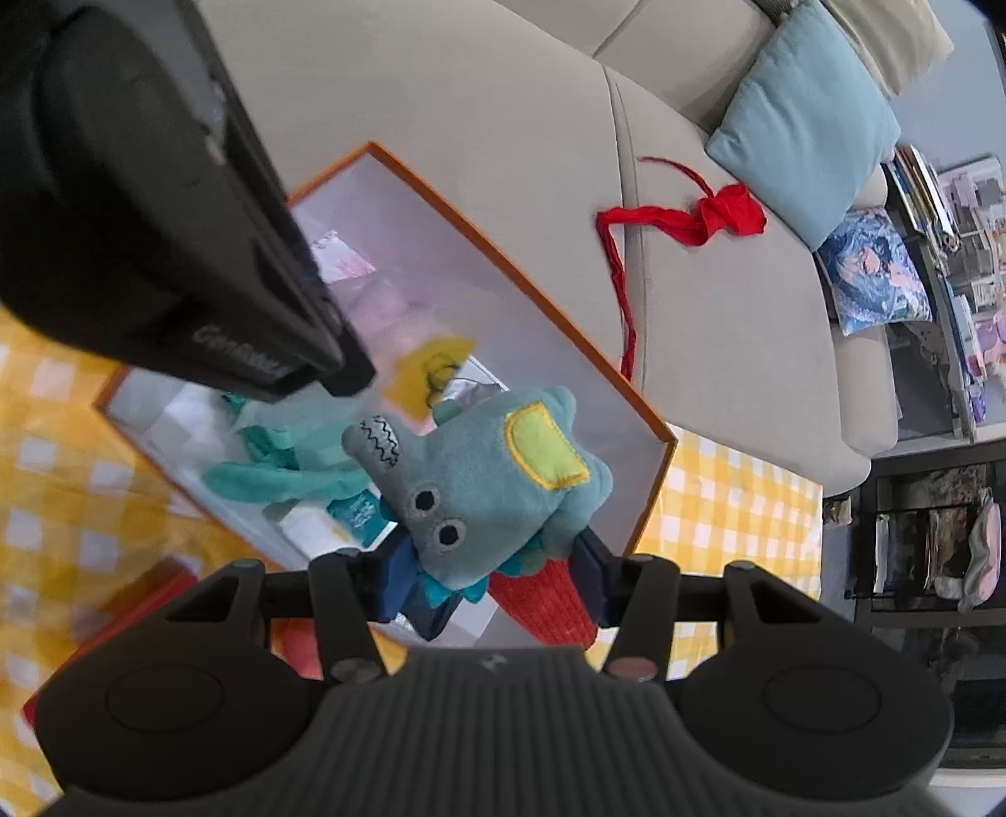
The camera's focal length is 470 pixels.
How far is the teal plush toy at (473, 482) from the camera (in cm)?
14.2
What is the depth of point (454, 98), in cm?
41.5
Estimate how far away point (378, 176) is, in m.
0.259
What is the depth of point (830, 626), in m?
0.058
